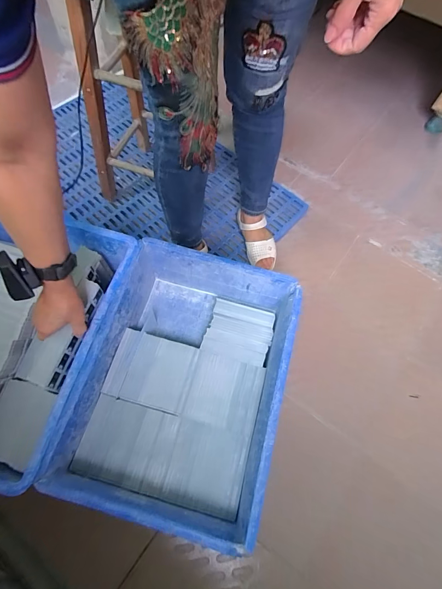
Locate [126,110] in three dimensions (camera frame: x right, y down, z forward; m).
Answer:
(-0.368, -0.716, 1.209)

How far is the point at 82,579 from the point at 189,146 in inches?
34.68

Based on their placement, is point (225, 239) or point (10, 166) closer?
point (10, 166)

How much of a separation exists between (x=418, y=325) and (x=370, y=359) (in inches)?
8.16

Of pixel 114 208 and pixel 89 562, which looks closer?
pixel 89 562

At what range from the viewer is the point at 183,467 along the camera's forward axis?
571mm

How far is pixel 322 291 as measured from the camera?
1.010 meters

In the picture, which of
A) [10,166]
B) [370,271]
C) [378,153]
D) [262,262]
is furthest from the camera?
[378,153]

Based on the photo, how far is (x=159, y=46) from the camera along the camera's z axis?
435 millimetres

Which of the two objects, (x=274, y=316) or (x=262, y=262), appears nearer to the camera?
(x=274, y=316)

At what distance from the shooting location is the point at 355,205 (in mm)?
1214

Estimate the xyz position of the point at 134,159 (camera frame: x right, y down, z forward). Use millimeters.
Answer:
(-314, -492, 1137)

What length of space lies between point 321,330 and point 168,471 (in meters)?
0.617

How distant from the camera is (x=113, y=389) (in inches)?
24.33

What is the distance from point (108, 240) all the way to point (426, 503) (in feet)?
3.218

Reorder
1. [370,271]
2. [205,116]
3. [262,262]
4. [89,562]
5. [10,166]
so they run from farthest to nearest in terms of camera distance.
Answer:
[370,271], [262,262], [89,562], [205,116], [10,166]

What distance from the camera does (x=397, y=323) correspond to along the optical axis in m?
0.971

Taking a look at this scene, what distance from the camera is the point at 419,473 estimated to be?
2.608ft

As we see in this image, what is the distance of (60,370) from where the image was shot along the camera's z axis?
532 mm

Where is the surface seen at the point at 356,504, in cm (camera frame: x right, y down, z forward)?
(33.4, 51.8, 76.7)

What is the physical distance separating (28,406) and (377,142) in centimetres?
159.9

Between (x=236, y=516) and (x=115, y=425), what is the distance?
274 millimetres

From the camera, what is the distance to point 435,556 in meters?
0.723
